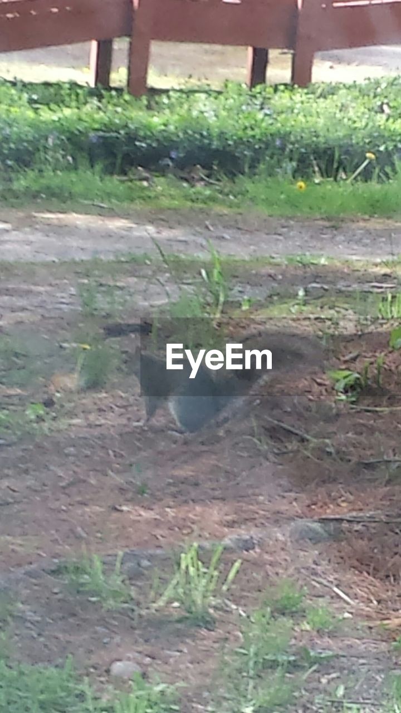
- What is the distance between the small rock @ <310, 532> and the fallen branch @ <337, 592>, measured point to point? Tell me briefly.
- Close to 0.13 m.
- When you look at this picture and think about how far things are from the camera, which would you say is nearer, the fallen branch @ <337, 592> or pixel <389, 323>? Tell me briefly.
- The fallen branch @ <337, 592> is the nearer one.
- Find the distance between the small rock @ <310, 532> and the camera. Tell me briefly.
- 2.98 m from the camera.
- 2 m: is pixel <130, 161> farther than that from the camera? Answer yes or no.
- yes
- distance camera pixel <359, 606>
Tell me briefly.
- Maybe 2.87 m.
